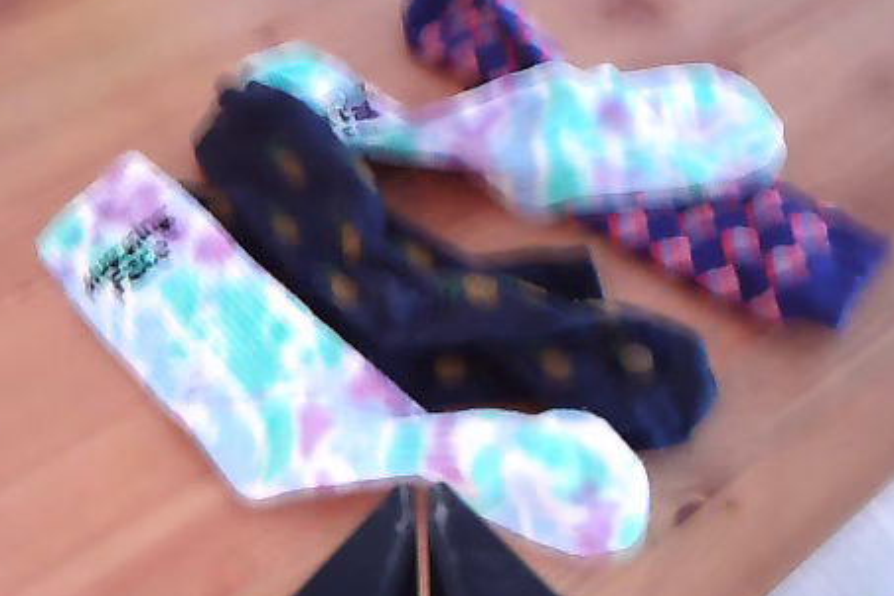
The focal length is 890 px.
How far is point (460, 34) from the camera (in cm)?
49.3
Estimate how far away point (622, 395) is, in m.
0.385
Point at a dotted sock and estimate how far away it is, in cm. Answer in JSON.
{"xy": [441, 298], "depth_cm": 39.2}
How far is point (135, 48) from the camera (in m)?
0.494
